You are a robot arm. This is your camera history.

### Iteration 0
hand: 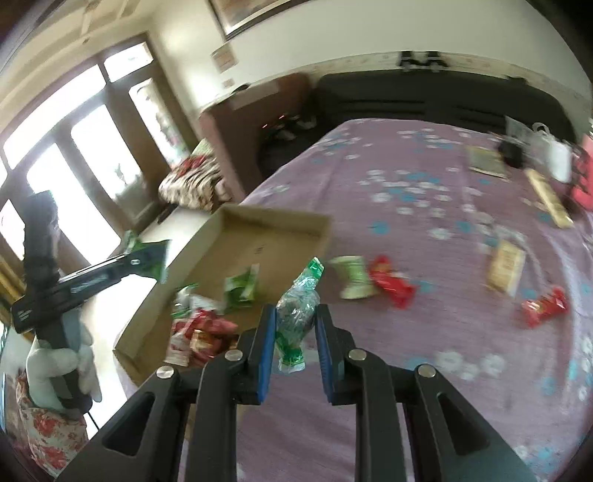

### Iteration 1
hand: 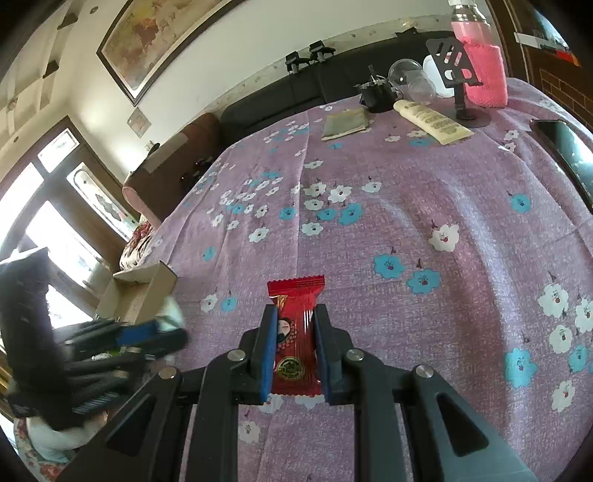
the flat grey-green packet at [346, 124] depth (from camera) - 345 millimetres
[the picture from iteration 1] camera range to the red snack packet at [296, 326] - 111 millimetres
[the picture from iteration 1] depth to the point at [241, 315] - 194 millimetres
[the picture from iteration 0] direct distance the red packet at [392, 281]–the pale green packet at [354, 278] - 42 millimetres
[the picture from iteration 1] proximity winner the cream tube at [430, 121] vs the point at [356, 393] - the point at [356, 393]
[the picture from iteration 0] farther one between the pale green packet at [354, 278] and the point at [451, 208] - the point at [451, 208]
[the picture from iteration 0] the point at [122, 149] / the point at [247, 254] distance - 3035 millimetres
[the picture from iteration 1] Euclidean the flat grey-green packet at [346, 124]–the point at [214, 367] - 398 millimetres
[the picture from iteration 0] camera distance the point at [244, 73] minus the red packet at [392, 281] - 1532 millimetres
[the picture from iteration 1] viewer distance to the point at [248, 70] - 1261 millimetres
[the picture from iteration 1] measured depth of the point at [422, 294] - 129 millimetres
